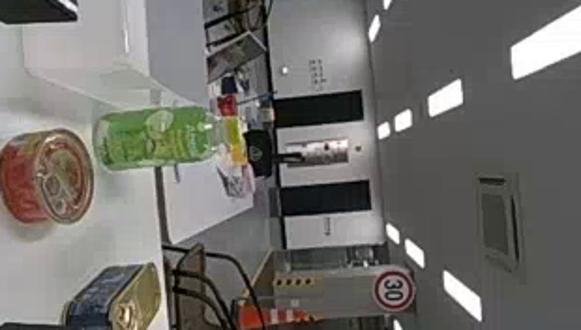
Query: What's the range from the camera to the red-sided round can at column 45, row 177? Give it in m. No need to be exact.
Result: 0.3 m.
Query: In terms of depth, which comes first from the camera: the spot at pixel column 315, row 70 or the spot at pixel column 465, row 175?
Result: The spot at pixel column 465, row 175.
Query: Depth to the spot at pixel column 480, row 209, please. Give it in m. No need to be exact.
Result: 3.9 m.
Query: i need the depth for the spot at pixel column 550, row 299
Give it in m. No need to be exact.
Result: 2.9 m.
Query: Relative to the camera, is the spot at pixel column 490, row 295 nearer than the spot at pixel column 557, row 89?
Result: No.
Query: What is the distance between the camera and the spot at pixel column 506, row 102? Give it in m. No need to be exact.
Result: 3.3 m.
Query: Please estimate how far the red-sided round can at column 45, row 177 lies from the spot at pixel column 480, row 209. Give it in m. No need to be exact.
Result: 4.1 m.
